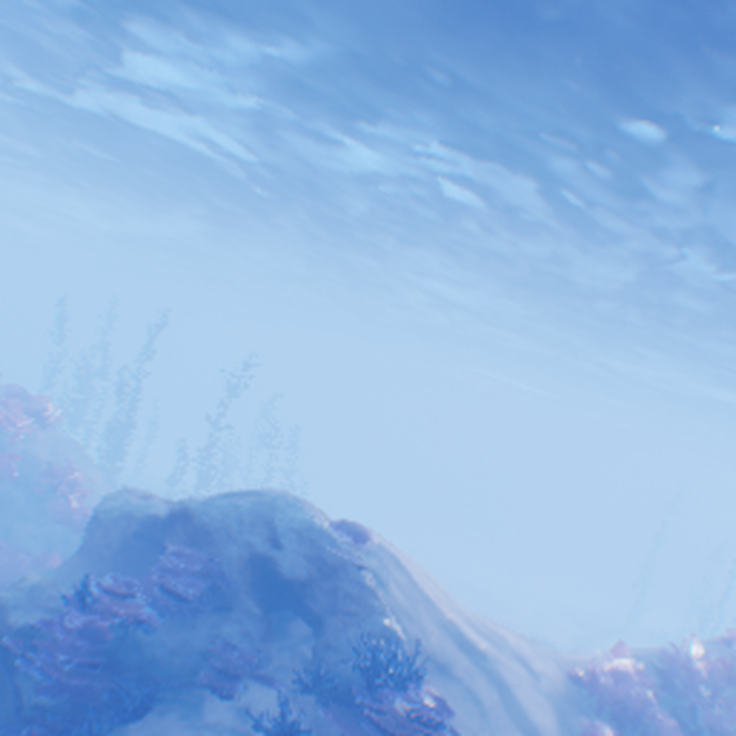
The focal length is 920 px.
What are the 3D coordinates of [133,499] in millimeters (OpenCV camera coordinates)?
(-4042, 2320, 15604)

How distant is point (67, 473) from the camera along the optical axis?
22511mm

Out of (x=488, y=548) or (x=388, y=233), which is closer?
(x=388, y=233)

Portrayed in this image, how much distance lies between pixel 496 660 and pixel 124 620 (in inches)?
225

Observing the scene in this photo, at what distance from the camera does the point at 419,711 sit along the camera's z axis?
1045 centimetres

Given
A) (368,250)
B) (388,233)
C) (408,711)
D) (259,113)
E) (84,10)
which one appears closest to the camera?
(408,711)

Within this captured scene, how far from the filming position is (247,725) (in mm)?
10522

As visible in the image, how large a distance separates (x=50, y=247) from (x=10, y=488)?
54.2 meters

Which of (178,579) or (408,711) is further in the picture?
(178,579)

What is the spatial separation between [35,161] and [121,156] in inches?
313

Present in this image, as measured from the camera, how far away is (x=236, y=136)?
2548 centimetres

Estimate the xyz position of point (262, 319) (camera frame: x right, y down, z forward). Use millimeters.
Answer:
(-8918, -3742, 77094)

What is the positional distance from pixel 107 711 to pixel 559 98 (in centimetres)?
1262

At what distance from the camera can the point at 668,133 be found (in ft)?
54.9

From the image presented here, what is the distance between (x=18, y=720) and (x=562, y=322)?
99.3ft

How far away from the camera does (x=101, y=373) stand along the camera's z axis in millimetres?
40927

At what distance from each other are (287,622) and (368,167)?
15198 mm

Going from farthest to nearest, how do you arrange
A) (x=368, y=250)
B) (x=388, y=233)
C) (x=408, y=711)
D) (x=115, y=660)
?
1. (x=368, y=250)
2. (x=388, y=233)
3. (x=115, y=660)
4. (x=408, y=711)

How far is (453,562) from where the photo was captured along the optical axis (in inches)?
2216

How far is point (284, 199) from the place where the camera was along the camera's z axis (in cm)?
3111

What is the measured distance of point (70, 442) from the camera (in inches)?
1075

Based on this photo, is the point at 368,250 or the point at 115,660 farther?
the point at 368,250

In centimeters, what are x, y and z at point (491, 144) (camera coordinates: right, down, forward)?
(263, -471, 2009)
